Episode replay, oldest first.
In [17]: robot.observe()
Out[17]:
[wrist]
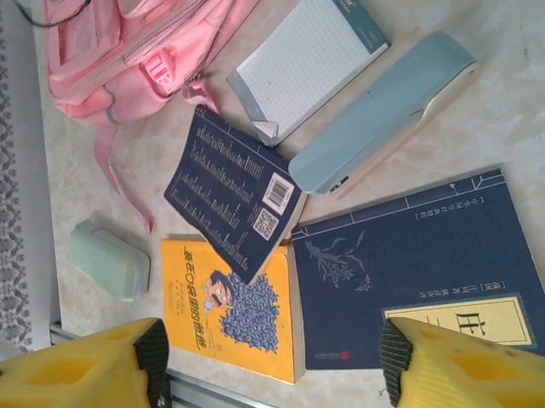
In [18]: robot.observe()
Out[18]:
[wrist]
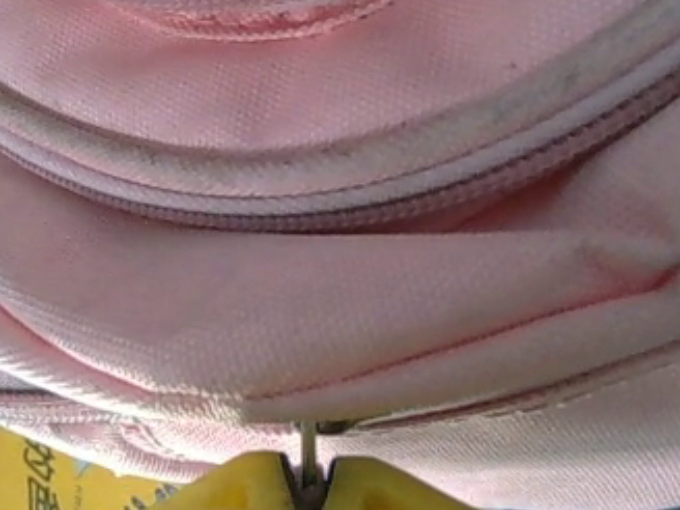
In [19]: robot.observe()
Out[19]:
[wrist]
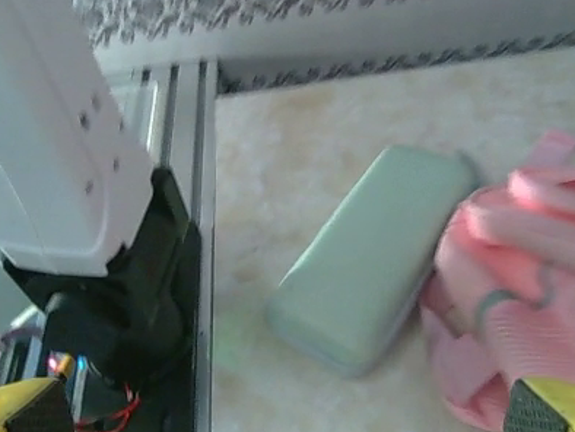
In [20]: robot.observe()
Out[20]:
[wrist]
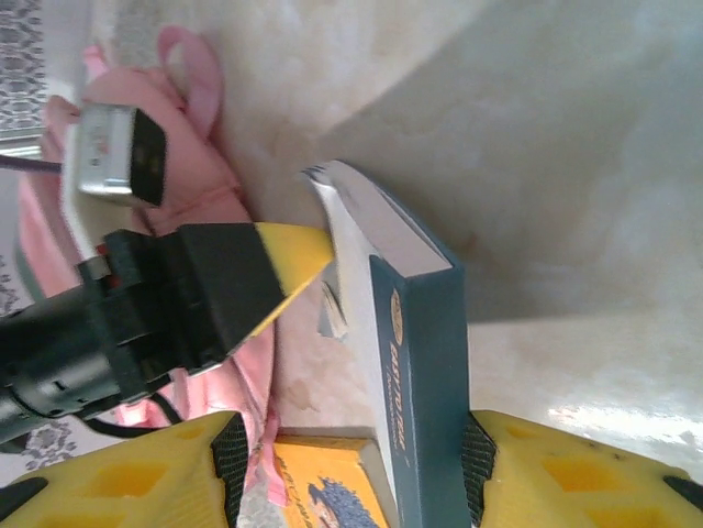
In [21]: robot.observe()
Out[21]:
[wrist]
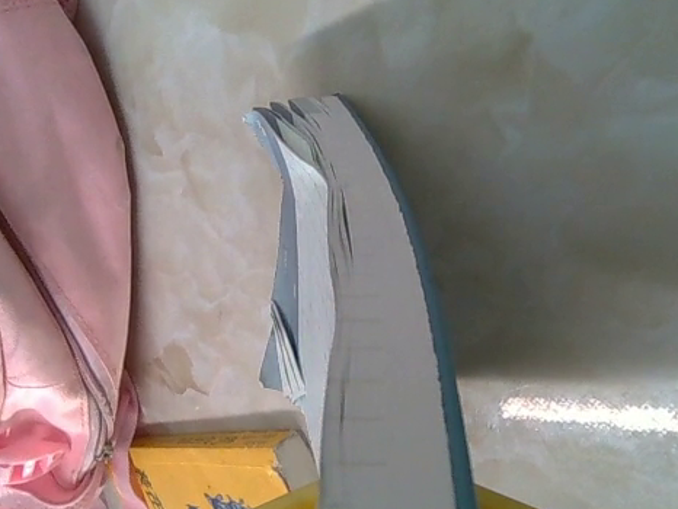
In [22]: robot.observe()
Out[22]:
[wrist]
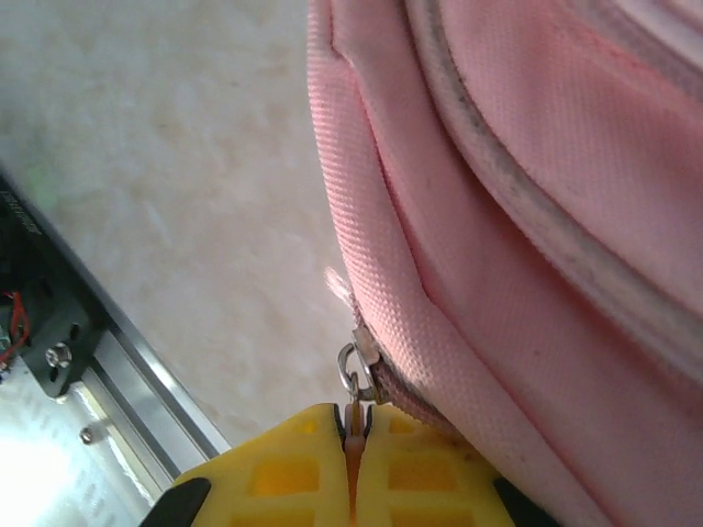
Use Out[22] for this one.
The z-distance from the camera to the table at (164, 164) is 21 centimeters.
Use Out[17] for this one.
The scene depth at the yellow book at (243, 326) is 38 centimeters.
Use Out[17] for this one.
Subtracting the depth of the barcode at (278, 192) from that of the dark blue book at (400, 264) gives -6 centimeters.
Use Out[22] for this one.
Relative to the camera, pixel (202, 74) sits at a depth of 20 centimeters.
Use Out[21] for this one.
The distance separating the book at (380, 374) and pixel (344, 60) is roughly 10 centimeters.
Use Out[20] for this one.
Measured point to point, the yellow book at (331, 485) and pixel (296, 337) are 11 centimeters apart.
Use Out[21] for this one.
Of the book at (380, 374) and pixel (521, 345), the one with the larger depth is pixel (521, 345).
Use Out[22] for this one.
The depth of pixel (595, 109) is 12 centimeters.
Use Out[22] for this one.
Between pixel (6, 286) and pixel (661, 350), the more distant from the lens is pixel (6, 286).
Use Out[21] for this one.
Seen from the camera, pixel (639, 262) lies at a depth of 11 centimeters.
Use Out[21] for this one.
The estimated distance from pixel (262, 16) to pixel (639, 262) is 12 centimeters.
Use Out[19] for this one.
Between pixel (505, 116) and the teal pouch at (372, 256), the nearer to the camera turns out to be the teal pouch at (372, 256).
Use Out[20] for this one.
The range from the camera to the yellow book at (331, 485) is 31 centimeters.
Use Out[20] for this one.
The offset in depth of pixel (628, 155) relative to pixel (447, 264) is 3 centimeters.
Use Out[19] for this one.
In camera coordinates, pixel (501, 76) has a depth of 52 centimeters.
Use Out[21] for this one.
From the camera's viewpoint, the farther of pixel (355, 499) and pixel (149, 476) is pixel (149, 476).
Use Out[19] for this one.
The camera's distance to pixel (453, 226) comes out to 35 centimeters.
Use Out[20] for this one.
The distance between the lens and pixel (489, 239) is 16 centimeters.
